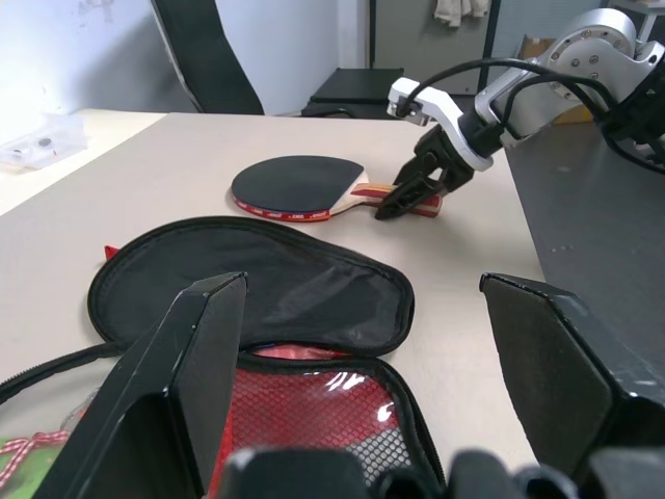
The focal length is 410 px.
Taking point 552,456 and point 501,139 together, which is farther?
point 501,139

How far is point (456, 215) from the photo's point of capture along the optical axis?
1.383 feet

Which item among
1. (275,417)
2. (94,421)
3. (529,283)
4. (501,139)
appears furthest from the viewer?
(501,139)

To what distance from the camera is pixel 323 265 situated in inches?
14.07

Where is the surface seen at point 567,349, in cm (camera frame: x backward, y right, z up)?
(-6.7, 3.9, -1.6)

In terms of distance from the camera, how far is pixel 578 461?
0.214 ft

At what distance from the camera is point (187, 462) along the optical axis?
0.064m

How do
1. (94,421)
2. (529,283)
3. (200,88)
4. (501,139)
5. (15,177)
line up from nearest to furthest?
1. (94,421)
2. (529,283)
3. (501,139)
4. (15,177)
5. (200,88)

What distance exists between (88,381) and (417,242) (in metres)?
0.286

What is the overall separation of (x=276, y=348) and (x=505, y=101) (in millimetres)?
269

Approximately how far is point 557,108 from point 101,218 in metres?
0.468

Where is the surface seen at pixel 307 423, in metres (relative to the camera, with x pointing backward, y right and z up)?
(-0.239, -0.014, -0.101)

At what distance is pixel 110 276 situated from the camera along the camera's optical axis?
354 millimetres

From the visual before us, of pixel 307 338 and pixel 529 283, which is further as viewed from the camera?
pixel 307 338

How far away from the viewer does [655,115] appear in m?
0.289

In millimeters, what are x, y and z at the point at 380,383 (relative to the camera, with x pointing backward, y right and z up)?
(-259, 31, -83)

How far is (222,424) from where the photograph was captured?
7.9cm

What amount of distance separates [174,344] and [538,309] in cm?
6.6

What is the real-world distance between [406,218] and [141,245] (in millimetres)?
265

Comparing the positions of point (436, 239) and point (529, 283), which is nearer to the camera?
point (529, 283)

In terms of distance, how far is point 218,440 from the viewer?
0.250 ft

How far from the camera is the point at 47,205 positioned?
0.498 m

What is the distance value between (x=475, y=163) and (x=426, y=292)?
0.131 metres
